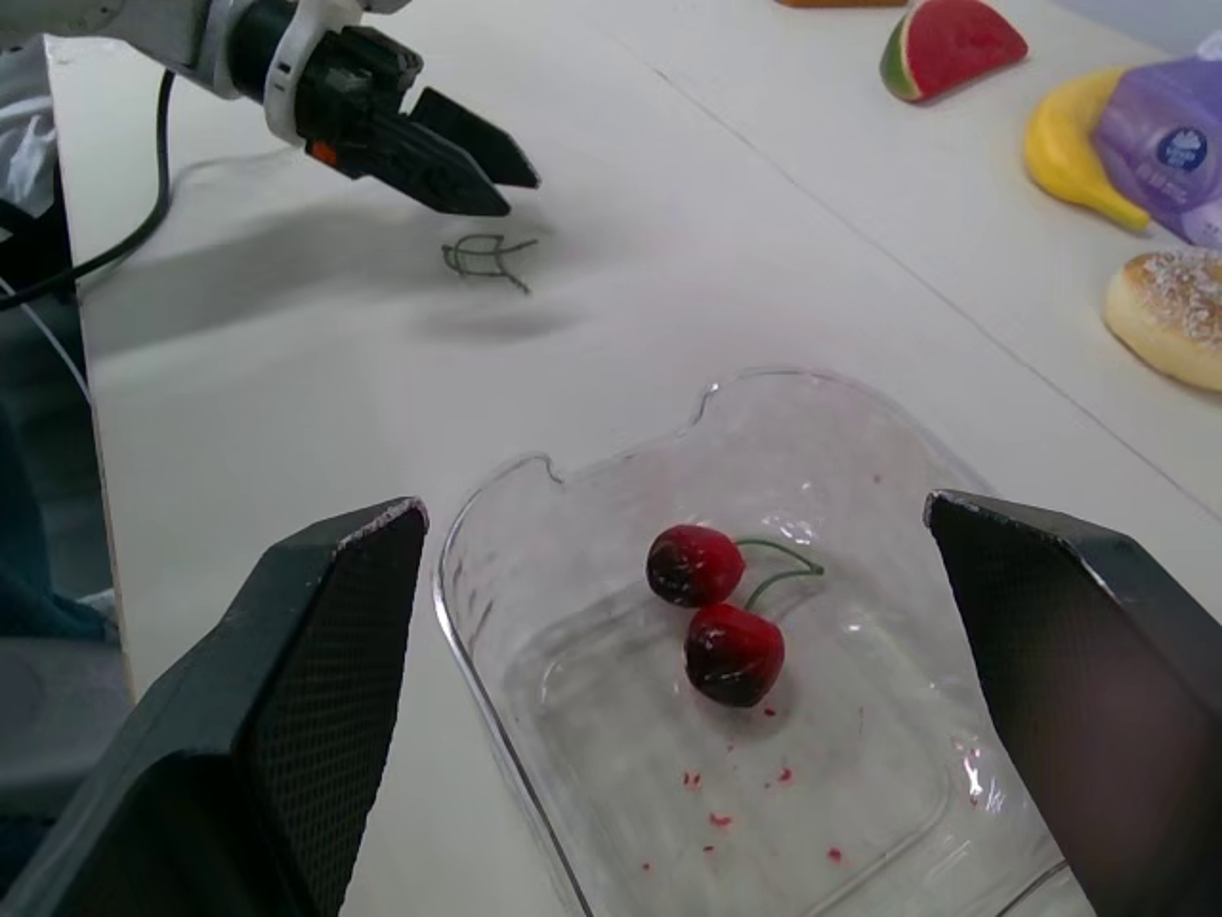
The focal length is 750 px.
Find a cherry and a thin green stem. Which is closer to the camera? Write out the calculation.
Cherry: at (694, 568), depth ~ 24.3 cm
Thin green stem: at (816, 572), depth ~ 26.9 cm
Compare the depths: 24.3 < 26.9
Answer: cherry
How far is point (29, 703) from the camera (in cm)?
38.3
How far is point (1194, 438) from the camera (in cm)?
32.5
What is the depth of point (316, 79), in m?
0.318
